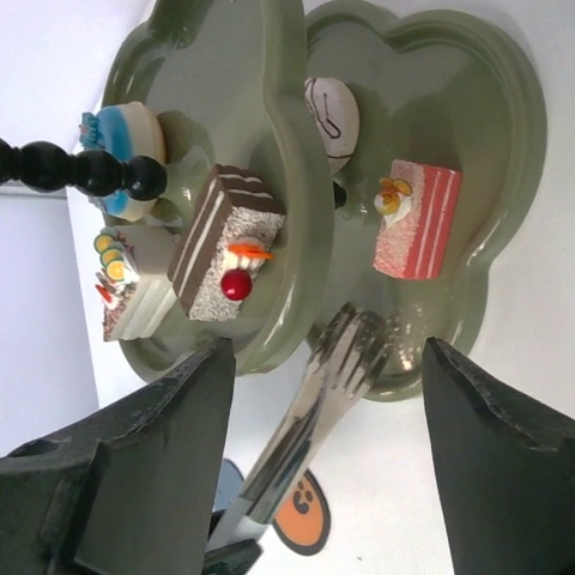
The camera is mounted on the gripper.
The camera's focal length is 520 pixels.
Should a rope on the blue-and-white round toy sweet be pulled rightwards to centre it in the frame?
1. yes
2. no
1
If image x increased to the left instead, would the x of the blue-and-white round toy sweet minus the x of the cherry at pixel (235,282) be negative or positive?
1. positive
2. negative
1
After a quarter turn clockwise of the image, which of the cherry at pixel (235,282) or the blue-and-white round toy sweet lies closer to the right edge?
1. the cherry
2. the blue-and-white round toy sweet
2
